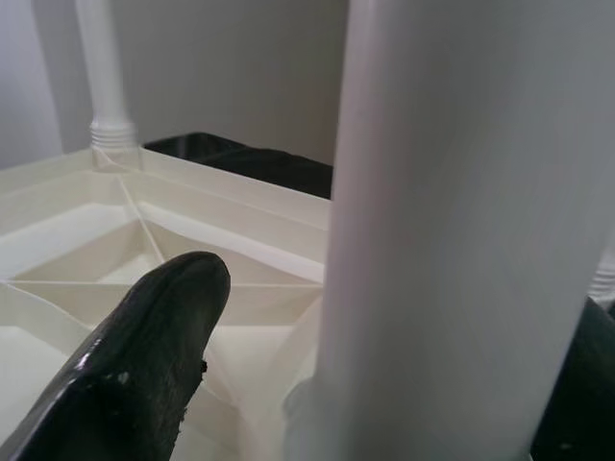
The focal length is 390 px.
[INFO] the point at (516, 126) distance from viewpoint: 5.0 cm.
[INFO] the point at (175, 411) distance from the point at (516, 126): 7.1 cm.
[INFO] viewer distance to the point at (175, 411): 6.9 cm.
[INFO] nearer to lens (the point at (115, 110) / the point at (538, 54)): The point at (538, 54).
[INFO] the point at (179, 349) distance from viewpoint: 7.0 cm.
[INFO] direct distance the point at (115, 110)–the point at (538, 54): 39.7 cm.
[INFO] depth reading for the point at (170, 444): 6.8 cm.
[INFO] the point at (174, 388) z distance from camera: 6.8 cm.
